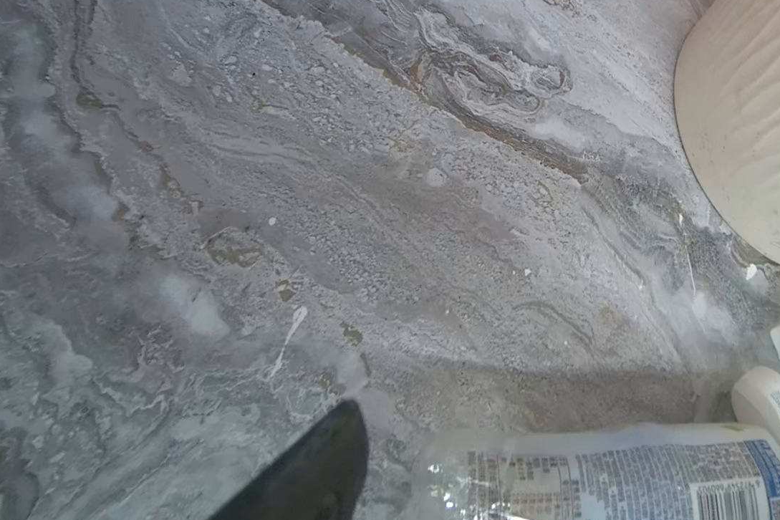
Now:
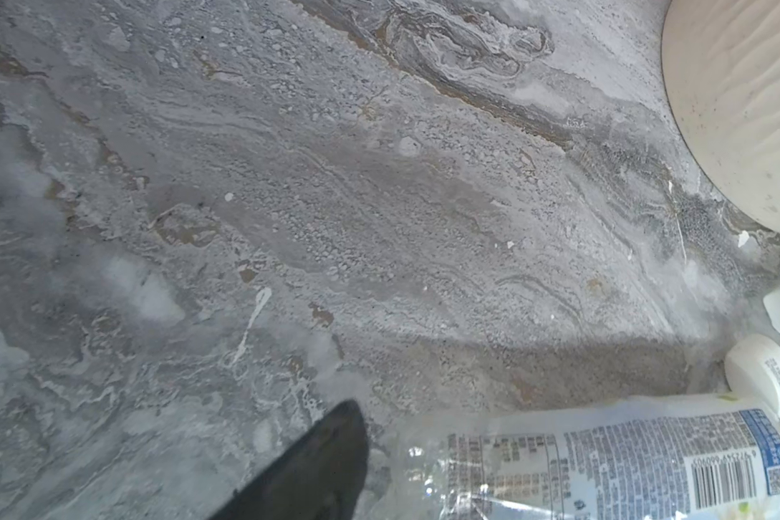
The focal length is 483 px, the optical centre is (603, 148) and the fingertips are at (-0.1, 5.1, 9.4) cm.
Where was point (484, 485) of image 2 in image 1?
[500, 502]
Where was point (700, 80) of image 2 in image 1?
[711, 118]
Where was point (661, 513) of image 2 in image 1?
out of view
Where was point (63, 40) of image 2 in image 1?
[134, 76]
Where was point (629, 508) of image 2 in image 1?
out of view
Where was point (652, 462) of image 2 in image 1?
[659, 487]
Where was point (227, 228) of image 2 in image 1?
[269, 250]
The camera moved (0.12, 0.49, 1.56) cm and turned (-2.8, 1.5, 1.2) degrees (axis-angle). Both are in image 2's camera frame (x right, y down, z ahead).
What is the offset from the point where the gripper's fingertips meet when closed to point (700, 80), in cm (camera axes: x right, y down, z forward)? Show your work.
Match in image 1: (711, 118)
Lens distortion: small, but non-square pixels can throw off triangulation
Depth ≈ 29.8 cm
Right of the camera ≈ 6.0 cm
Down from the camera ≈ -3.9 cm
Offset = (right, down, depth) − fingertips = (6.0, -3.9, 29.8) − (-0.1, 5.1, 9.4) = (6.1, -9.0, 20.4) cm
Would the fingertips close on that exact spot? no
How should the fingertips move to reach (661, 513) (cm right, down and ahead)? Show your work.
Match in image 1: out of view, so can't triangulate
Depth ≈ 18.4 cm
Right of the camera ≈ 2.2 cm
Down from the camera ≈ 13.0 cm
Offset = (right, down, depth) − fingertips = (2.2, 13.0, 18.4) − (-0.1, 5.1, 9.4) = (2.3, 7.9, 9.0) cm
Would the fingertips close on that exact spot? no
